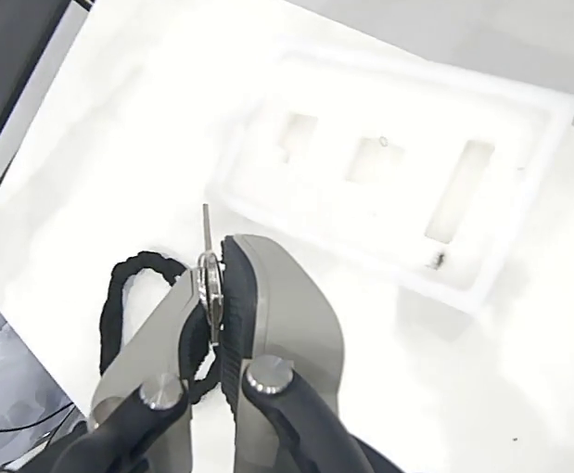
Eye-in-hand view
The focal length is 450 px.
farther from lens, the spot at <301, 212> or the spot at <462, 42> ... the spot at <462, 42>
the spot at <519, 271> observed depth ... 0.43 m
the spot at <309, 132> / the spot at <301, 212> distance ... 0.09 m
depth to the spot at <309, 132> ... 0.49 m
farther from camera (the spot at <135, 212> vs the spot at <519, 172>) ... the spot at <135, 212>
measured depth of the spot at <341, 136> ... 0.47 m
